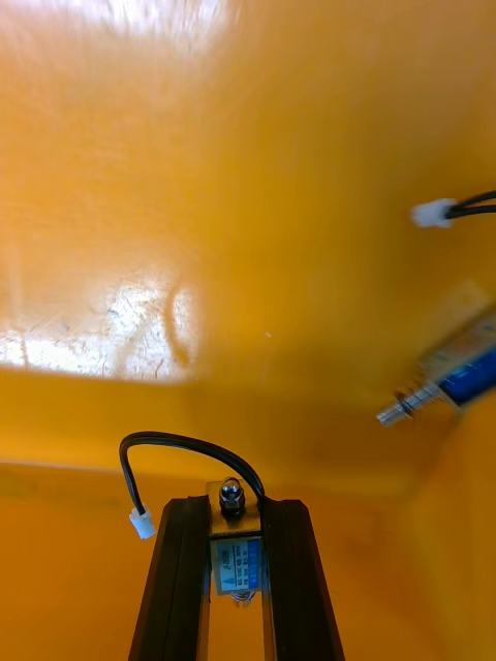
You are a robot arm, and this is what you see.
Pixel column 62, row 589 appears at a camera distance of 0.131 m.
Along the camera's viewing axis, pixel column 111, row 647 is 0.121 m out.
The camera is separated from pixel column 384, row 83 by 0.088 m.
